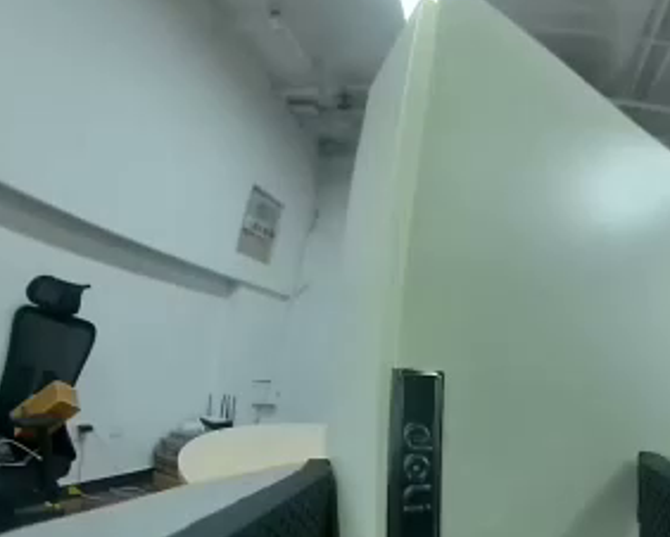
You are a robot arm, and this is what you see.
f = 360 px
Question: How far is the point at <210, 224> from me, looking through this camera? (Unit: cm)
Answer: Roughly 264.4cm.

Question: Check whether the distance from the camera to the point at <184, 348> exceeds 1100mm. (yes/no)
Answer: Yes.

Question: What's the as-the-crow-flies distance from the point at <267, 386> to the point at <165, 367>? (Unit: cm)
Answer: Roughly 105.9cm.

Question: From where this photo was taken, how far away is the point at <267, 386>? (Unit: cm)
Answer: Roughly 329.8cm.

